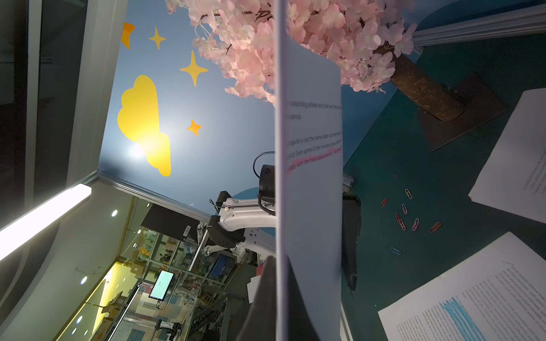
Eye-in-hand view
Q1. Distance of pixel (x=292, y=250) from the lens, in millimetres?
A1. Around 80 millimetres.

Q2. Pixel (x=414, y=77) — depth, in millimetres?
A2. 420 millimetres.

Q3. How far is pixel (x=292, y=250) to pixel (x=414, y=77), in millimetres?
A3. I get 498 millimetres.

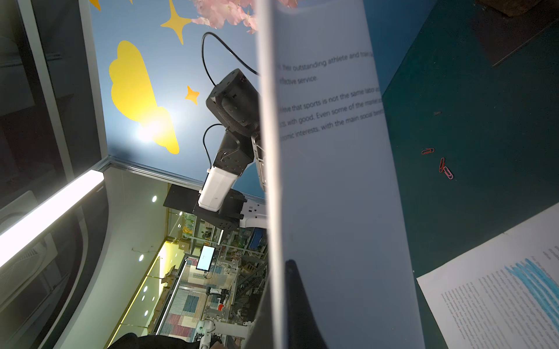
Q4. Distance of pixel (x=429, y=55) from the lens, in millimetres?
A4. Around 500 millimetres.

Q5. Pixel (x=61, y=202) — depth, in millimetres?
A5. 637 millimetres.

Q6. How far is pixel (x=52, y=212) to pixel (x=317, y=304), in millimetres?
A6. I get 887 millimetres.

